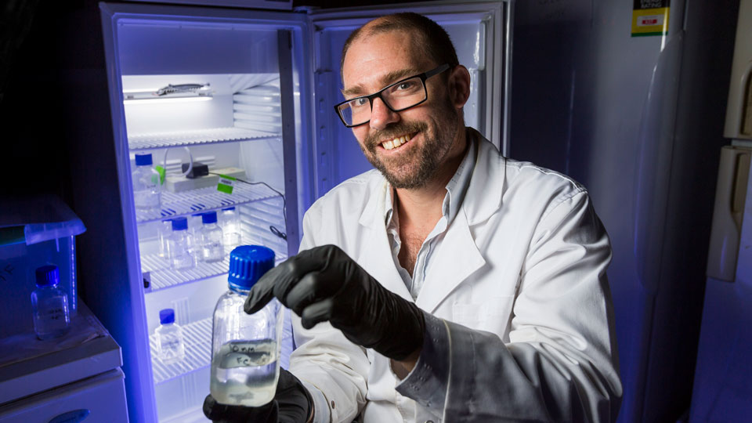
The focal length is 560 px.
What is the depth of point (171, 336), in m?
2.463
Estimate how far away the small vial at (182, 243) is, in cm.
255.1
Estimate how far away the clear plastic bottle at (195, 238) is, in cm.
264.3
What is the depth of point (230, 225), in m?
2.732
